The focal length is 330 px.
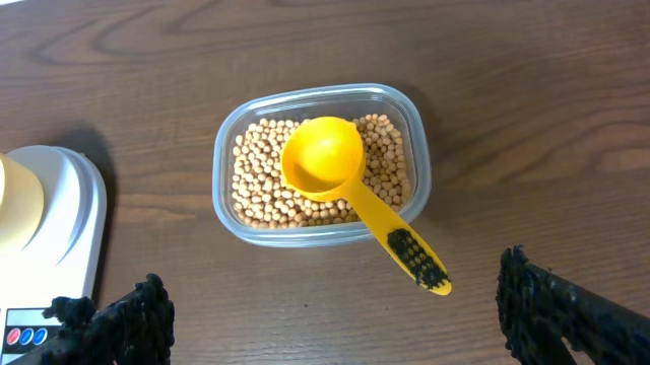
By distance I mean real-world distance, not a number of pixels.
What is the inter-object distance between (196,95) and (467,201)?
0.991ft

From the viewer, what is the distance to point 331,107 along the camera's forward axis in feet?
0.87

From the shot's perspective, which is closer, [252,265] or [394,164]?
[394,164]

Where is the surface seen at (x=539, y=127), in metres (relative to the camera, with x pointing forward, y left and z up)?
(0.301, -0.201, 0.049)

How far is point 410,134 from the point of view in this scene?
0.798 ft

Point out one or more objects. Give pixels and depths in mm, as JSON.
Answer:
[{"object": "tub", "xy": [421, 163], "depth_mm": 232}]

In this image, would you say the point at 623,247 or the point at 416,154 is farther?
the point at 623,247

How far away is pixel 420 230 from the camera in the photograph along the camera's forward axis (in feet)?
0.94

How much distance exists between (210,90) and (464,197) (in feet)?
0.94

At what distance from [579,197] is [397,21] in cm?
24.6

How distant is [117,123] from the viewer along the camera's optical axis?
1.225 ft

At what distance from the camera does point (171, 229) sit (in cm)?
32.2

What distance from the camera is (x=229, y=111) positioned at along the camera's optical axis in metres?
0.35

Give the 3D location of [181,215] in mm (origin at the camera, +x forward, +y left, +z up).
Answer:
(325, 139, -34)

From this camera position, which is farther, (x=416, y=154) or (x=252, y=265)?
(x=252, y=265)

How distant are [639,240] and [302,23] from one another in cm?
37.7

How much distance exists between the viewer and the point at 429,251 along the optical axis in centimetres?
20.0

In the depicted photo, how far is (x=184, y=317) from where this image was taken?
294mm
